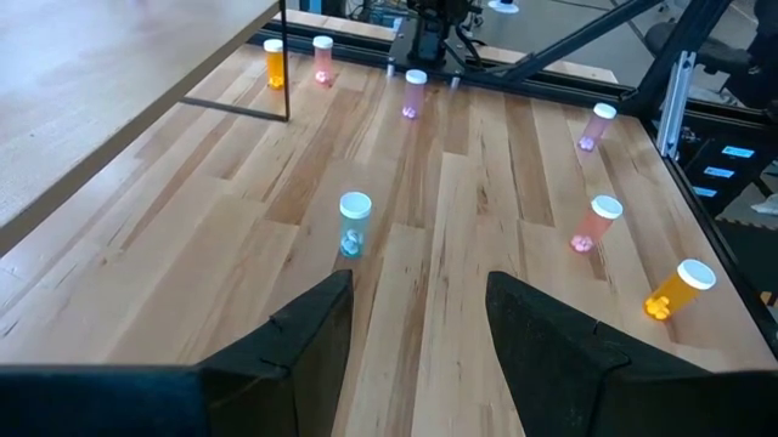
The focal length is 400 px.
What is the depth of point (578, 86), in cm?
66.6
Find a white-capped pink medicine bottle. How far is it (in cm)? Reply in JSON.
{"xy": [415, 74], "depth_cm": 52.0}
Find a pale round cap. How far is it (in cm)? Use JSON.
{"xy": [695, 272], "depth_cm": 32.6}
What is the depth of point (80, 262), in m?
0.329
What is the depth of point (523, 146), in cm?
54.0
